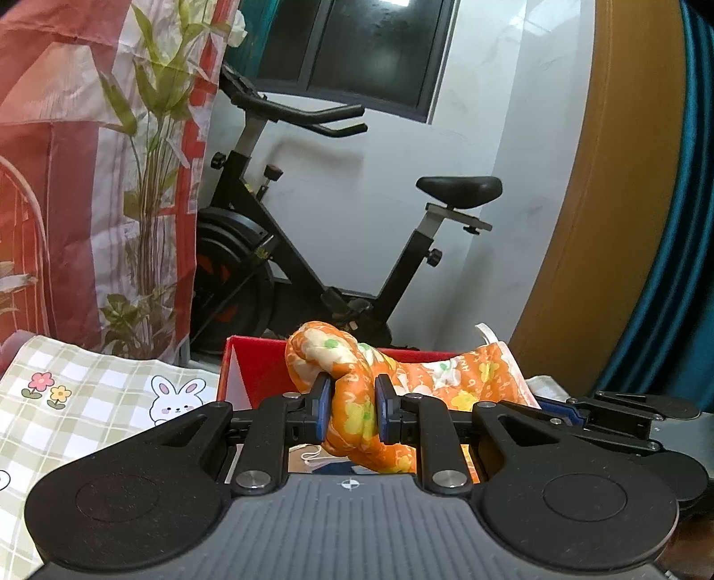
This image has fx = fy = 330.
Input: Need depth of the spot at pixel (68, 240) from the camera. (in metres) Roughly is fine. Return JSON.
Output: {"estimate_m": 0.39}
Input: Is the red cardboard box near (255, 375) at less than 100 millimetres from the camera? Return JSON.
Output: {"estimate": false}
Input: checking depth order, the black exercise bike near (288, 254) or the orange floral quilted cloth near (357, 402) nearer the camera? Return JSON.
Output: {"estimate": "orange floral quilted cloth"}
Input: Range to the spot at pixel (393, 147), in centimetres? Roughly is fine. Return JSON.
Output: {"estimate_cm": 109}
